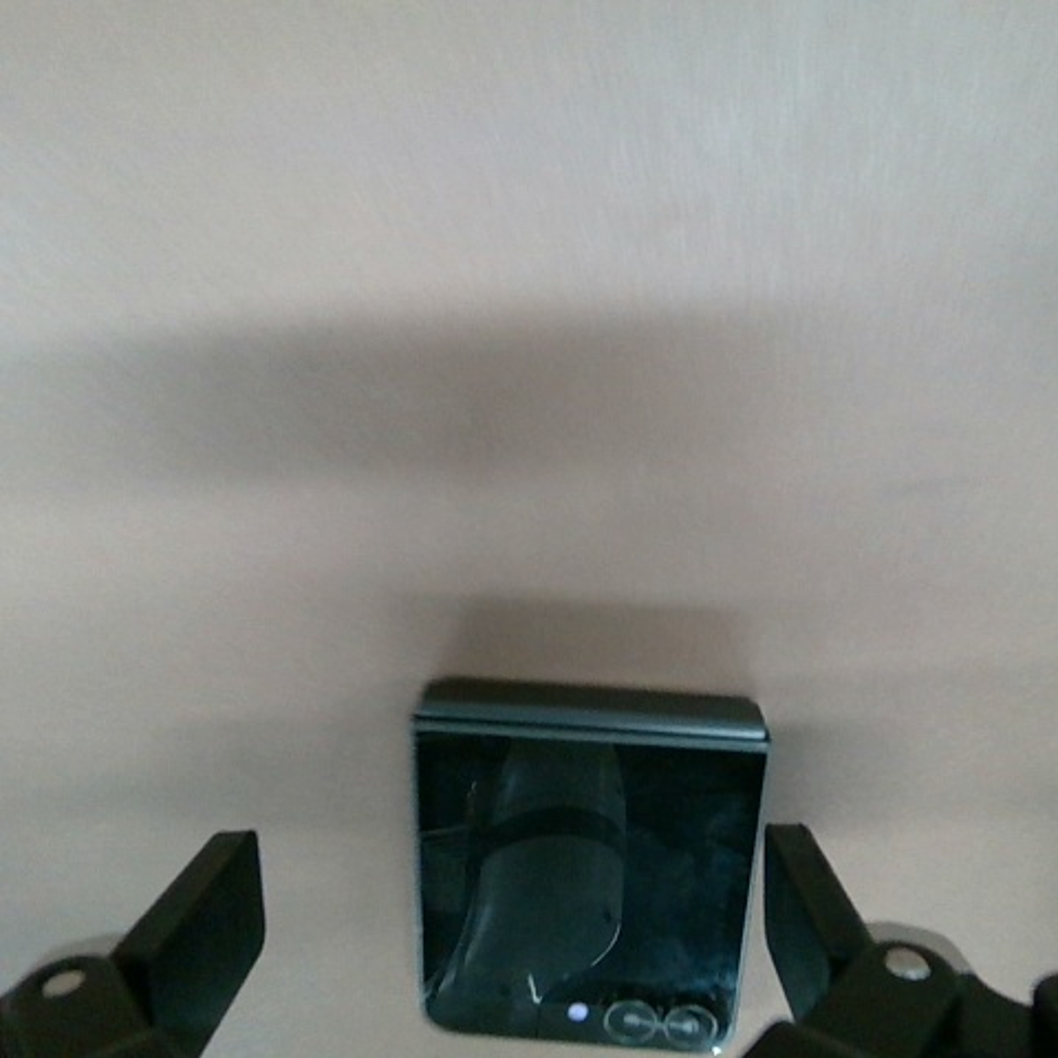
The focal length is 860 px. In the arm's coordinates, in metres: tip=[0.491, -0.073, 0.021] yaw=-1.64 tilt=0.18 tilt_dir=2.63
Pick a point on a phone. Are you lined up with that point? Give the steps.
Phone: at (587, 884)
Going straight down, the gripper lands at: (521, 805)
Gap right in the picture ≈ 0.013 m
Gap up in the picture ≈ -0.018 m
Picture right, in the arm's axes = (cos(yaw), sin(yaw)) = (cos(-1.64), sin(-1.64)) = (-0.069, -0.998)
Picture up, in the arm's axes = (-sin(yaw), cos(yaw)) = (0.998, -0.069)
Move = gap right × picture right + gap up × picture up = 0.013 × (-0.069, -0.998) + (-0.018) × (0.998, -0.069) = (-0.019, -0.012) m
New position = tip + move = (0.491, -0.073) + (-0.019, -0.012) = (0.472, -0.085) m
Distance to move = √((-0.019)² + (-0.012)²) = 0.022 m
Lined up (within 0.02 m)? 0.022 ≥ 0.02, so no
